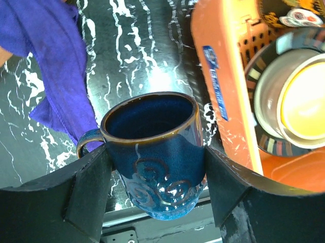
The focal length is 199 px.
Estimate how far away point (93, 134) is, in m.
0.13
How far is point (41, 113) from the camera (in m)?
0.33
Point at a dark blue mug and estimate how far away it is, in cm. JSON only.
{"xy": [152, 157], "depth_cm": 10.5}
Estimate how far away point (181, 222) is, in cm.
47.1
